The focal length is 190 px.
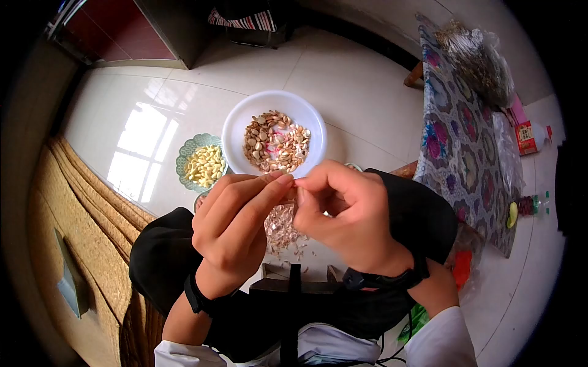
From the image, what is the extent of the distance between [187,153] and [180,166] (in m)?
0.06

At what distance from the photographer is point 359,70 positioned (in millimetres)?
693

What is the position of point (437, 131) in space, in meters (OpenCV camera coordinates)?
(0.332, -0.123, 0.290)

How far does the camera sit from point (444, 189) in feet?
0.93

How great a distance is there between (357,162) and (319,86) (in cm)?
35.5

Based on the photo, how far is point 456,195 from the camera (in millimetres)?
286

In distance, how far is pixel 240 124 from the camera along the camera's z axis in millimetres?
628

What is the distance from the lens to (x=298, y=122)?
65.1cm

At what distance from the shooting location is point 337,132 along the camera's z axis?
0.68 metres

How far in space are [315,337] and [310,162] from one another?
0.50m

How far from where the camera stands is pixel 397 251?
12.8 cm

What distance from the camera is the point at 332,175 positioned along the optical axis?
0.12m

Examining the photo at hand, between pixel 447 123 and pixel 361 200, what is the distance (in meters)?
0.41

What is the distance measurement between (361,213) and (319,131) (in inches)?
21.03

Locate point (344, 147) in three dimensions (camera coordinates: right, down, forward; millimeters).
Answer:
(230, -155, 674)

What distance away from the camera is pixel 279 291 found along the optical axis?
40.9 cm

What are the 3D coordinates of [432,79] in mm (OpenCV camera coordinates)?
(373, -272, 298)
